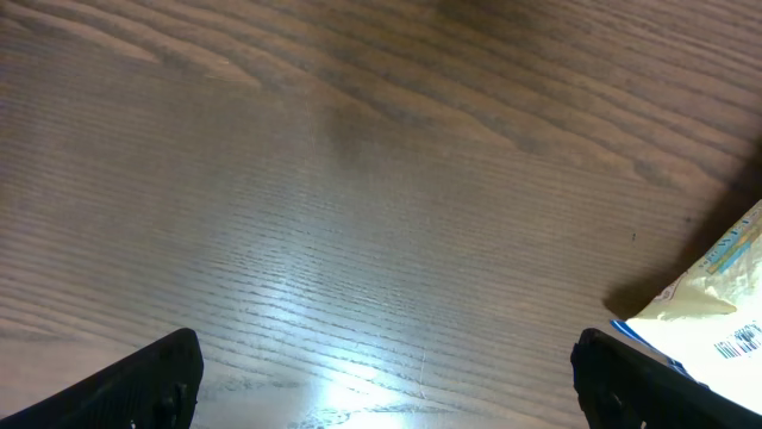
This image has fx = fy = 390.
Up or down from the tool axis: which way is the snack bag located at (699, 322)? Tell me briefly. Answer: The gripper should go down.
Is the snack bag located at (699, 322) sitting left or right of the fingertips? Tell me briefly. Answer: Easy: right.
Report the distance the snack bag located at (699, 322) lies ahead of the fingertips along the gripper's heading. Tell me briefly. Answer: 5.3 in along the approach axis.
